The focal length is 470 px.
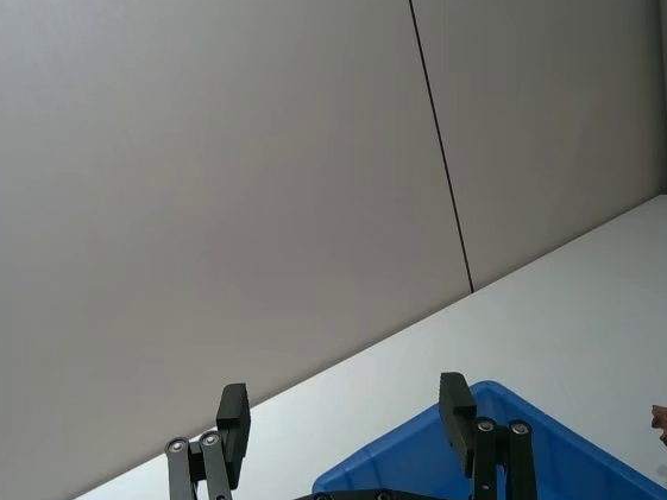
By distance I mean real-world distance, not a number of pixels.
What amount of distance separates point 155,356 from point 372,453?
0.284m

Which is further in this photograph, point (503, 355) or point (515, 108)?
point (515, 108)

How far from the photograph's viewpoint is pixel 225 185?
521 millimetres

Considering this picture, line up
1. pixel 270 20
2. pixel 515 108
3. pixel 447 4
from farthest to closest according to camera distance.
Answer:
pixel 515 108, pixel 447 4, pixel 270 20

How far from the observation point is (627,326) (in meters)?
0.533

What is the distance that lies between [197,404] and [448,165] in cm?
44.5

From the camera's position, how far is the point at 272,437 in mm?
519

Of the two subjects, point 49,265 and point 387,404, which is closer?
point 49,265

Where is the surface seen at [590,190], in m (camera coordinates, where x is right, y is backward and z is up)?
(0.410, -0.755, 0.095)

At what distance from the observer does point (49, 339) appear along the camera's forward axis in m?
0.476

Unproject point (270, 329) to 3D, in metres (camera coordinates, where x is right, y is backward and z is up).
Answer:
(-0.078, -0.579, -0.098)

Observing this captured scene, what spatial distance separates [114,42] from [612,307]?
0.628m

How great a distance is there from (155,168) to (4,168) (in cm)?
13.7

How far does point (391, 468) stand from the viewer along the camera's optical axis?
373 millimetres

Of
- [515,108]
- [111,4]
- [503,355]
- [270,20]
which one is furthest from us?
[515,108]

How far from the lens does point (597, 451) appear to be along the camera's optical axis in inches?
12.43

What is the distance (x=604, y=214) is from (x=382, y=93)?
0.455 meters

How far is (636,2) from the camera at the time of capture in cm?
70.9

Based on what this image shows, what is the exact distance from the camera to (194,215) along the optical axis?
514 mm

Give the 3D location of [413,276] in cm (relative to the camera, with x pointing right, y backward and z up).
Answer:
(10.9, -65.3, -3.6)

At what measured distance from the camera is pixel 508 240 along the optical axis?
711 millimetres

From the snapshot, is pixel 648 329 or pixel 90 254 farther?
pixel 648 329

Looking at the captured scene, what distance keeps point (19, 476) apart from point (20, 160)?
1.093ft
